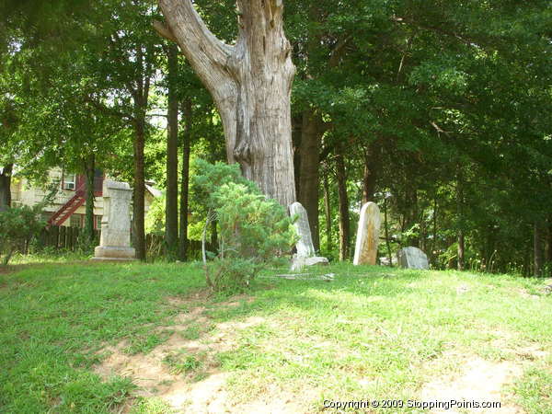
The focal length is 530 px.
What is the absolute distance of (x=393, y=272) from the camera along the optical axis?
27.2 ft

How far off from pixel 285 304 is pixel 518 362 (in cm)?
238

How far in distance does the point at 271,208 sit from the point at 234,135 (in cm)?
449

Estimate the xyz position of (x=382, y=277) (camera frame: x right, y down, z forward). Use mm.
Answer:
(1540, 1020, 7645)

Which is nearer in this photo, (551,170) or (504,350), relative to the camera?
(504,350)

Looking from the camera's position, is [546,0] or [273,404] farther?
[546,0]

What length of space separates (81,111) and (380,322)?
1509cm

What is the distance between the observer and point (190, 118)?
1922cm

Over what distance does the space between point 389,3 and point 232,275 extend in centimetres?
1013

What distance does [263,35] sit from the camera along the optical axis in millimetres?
10578

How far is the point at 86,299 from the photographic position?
6797 mm

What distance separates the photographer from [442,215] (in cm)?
2662

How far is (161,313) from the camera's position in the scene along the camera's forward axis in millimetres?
5965

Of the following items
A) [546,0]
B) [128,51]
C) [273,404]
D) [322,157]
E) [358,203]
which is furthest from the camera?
[358,203]

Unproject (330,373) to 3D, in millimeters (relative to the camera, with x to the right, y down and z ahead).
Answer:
(442, 1349, 4262)

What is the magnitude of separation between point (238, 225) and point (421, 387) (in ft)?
10.6

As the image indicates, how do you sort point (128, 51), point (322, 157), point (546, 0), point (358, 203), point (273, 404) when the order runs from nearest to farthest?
1. point (273, 404)
2. point (546, 0)
3. point (128, 51)
4. point (322, 157)
5. point (358, 203)

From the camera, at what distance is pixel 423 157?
1758 centimetres

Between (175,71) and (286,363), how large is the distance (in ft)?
45.5

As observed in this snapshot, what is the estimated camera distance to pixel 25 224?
38.0ft

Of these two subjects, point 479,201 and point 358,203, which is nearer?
point 479,201

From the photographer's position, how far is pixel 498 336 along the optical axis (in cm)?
483

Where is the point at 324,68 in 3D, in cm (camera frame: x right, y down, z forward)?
(145, -416, 1587)
